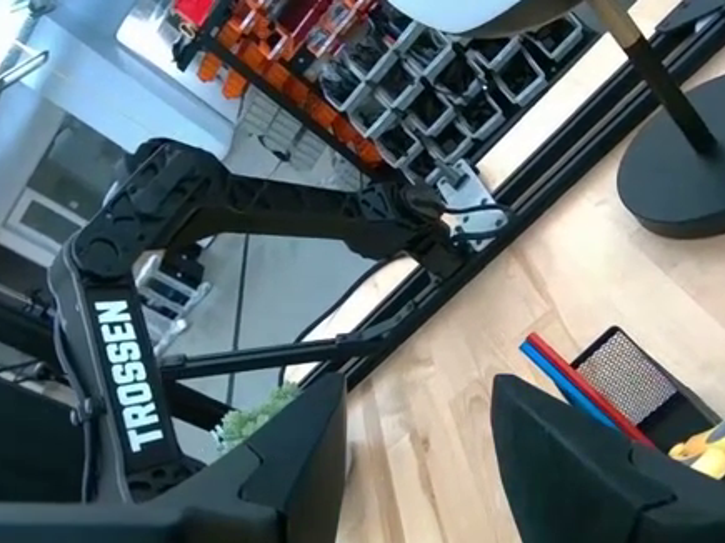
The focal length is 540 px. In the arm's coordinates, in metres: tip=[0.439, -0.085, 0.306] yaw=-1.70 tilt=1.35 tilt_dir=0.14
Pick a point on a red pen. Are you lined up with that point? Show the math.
Red pen: pixel (582, 383)
Going straight down, the gripper lands: right of the image
Gap right in the image ≈ -0.046 m
Gap up in the image ≈ 0.152 m
Image right, in the arm's axes = (cos(yaw), sin(yaw)) = (cos(-1.70), sin(-1.70)) = (-0.129, -0.992)
Image up, in the arm's axes = (-sin(yaw), cos(yaw)) = (0.992, -0.129)
Move = gap right × image right + gap up × image up = -0.046 × (-0.129, -0.992) + 0.152 × (0.992, -0.129) = (0.157, 0.026) m
New position = tip + move = (0.439, -0.085) + (0.157, 0.026) = (0.596, -0.059) m
Length of the move = √(0.157² + 0.026²) = 0.159 m
Lined up (within 0.02 m)? 0.159 ≥ 0.02, so no
